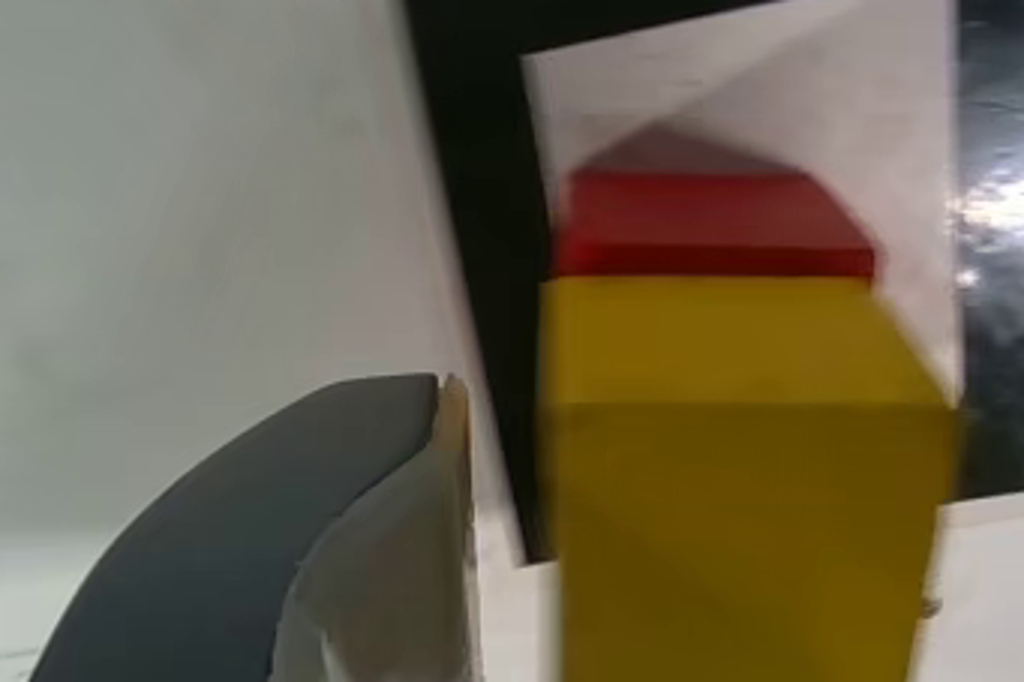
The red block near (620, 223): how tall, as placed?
It stands 4.0 cm high.

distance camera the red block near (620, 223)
15.9 cm, roughly.

